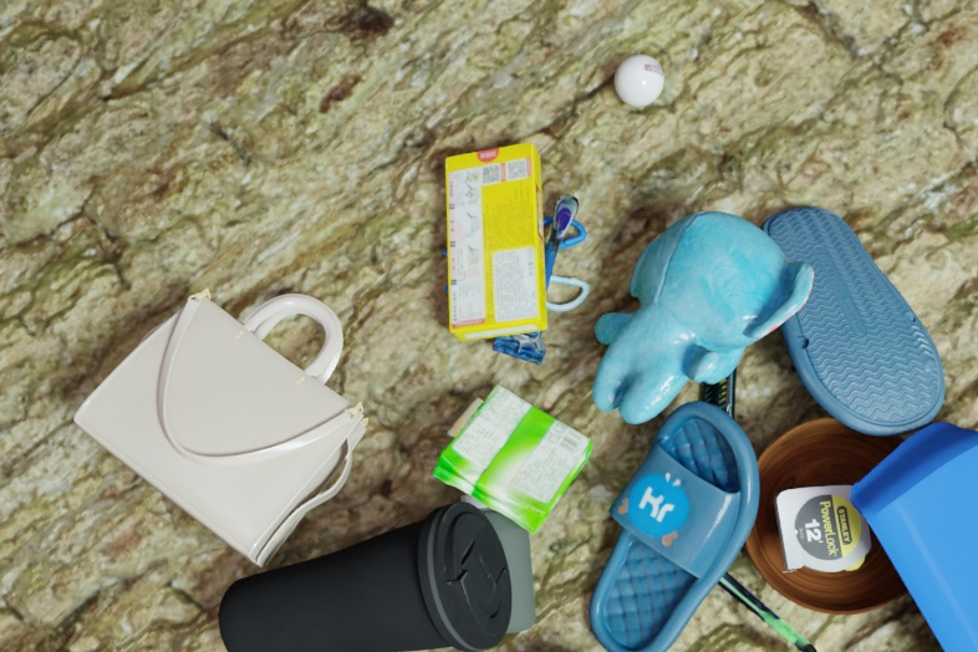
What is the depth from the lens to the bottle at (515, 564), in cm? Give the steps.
Opposite edges: (470, 496), (517, 633)
Actual span parallel to the image plane ≈ 11.4 cm
Apparent span = sqrt((517 - 470)^2 + (633 - 496)^2) = 145 px
Focal length ≈ 1140 px
Depth = focal length * actual span / apparent span = 1140 * 11.4 / 145 = 89.6 cm
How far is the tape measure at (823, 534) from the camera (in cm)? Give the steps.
Opposite edges: (779, 530), (870, 530)
Actual span parallel to the image plane ≈ 6.6 cm
Apparent span = 870 - 779 = 91 px
Depth = focal length * actual span / apparent span = 1140 * 6.6 / 91 = 82.7 cm
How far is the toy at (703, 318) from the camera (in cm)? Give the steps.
Opposite edges: (593, 403), (773, 240)
Actual span parallel to the image plane ≈ 18.3 cm
Apparent span = sqrt((773 - 593)^2 + (403 - 240)^2) = 243 px
Depth = focal length * actual span / apparent span = 1140 * 18.3 / 243 = 85.9 cm
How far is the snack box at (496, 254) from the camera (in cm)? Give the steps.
Opposite edges: (489, 149), (498, 336)
Actual span parallel to the image plane ≈ 15.0 cm
Apparent span = sqrt((498 - 489)^2 + (336 - 149)^2) = 187 px
Depth = focal length * actual span / apparent span = 1140 * 15.0 / 187 = 91.4 cm
